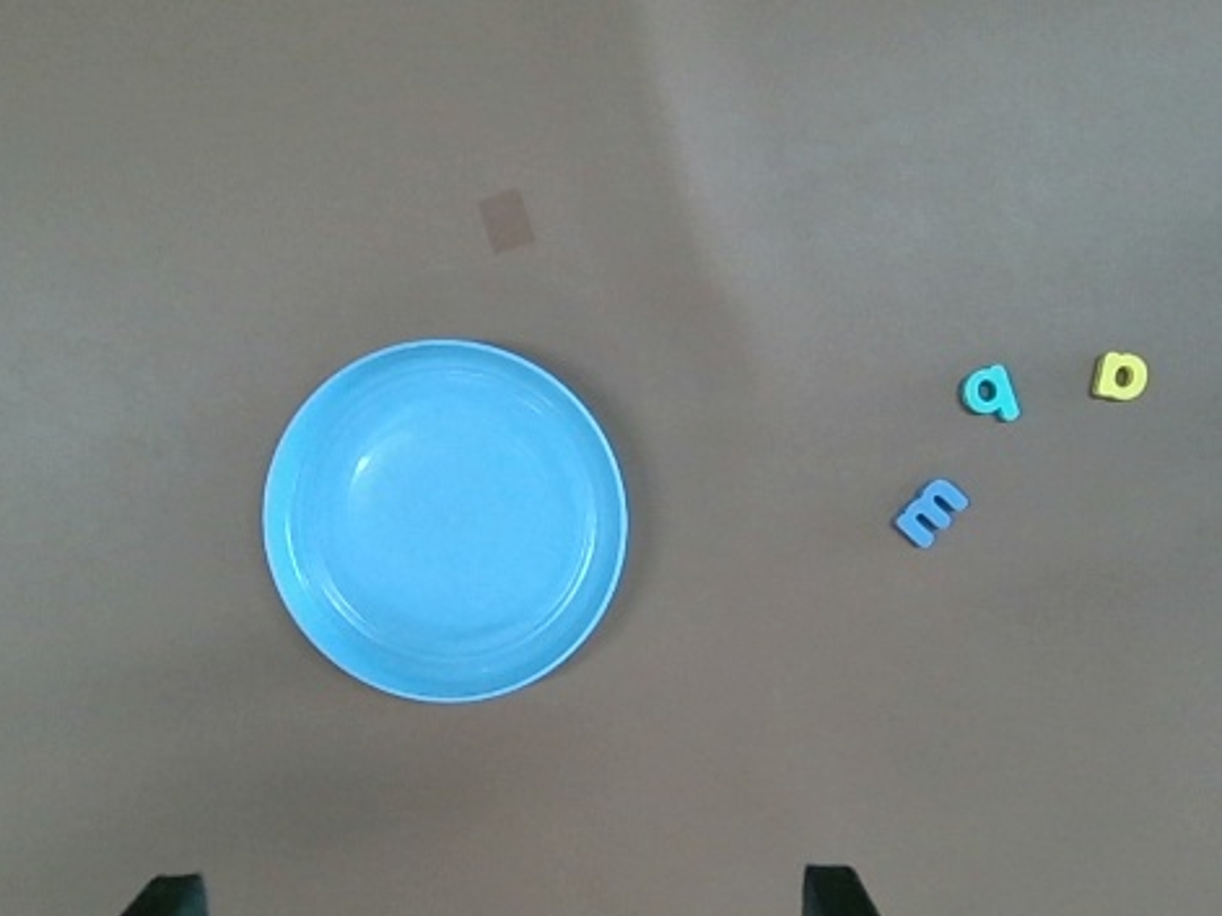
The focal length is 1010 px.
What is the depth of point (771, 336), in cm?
55.2
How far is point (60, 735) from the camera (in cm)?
59.1
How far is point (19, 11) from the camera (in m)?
0.541
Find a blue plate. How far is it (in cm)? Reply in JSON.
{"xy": [442, 520], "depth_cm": 56.4}
